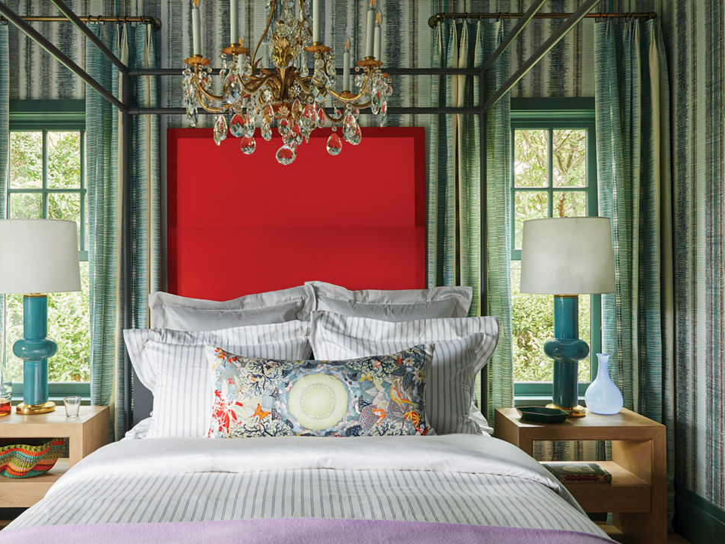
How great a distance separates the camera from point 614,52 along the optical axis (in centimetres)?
336

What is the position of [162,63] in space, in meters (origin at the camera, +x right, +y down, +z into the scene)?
(-1.04, -1.08, 3.26)

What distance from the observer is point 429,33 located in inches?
133

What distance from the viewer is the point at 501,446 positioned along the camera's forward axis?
2.18 metres

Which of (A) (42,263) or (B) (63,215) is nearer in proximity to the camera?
(A) (42,263)

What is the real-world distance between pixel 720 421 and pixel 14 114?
12.3 feet

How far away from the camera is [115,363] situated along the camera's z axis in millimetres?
3142

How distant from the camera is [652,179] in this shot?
334cm

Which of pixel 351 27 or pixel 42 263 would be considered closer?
pixel 42 263

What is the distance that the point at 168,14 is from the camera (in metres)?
3.26

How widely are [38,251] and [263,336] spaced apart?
3.54 ft

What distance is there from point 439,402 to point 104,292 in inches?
70.2

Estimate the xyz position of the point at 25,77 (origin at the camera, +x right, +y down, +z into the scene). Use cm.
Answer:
(-177, -102, 324)

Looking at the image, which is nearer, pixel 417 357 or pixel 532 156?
pixel 417 357

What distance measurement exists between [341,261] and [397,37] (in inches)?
47.4

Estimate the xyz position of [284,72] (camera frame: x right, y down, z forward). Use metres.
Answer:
(-0.23, -0.60, 1.90)

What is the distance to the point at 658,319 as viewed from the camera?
10.9 ft

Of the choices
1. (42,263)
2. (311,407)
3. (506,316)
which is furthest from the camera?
(506,316)

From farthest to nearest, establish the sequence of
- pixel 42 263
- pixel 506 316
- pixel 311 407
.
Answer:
pixel 506 316 → pixel 42 263 → pixel 311 407

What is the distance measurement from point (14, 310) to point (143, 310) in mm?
817

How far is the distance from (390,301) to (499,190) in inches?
33.0

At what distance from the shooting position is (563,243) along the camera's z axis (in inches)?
113

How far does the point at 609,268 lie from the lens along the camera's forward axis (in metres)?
2.93
